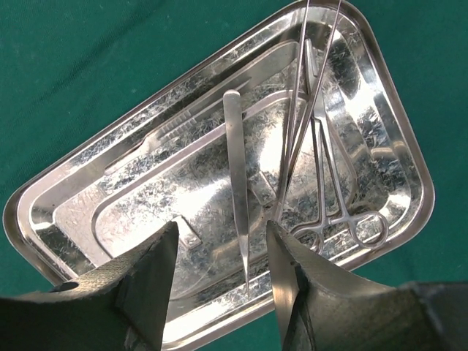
[INFO] the steel tray at 153,170 forward distance from tips along the gripper's pointing direction: 41 millimeters
[INFO] fingertips to the thin silver instrument at 231,98: 72 millimeters
[INFO] end effector lateral offset to the steel tray at 153,170: Left by 44 millimeters
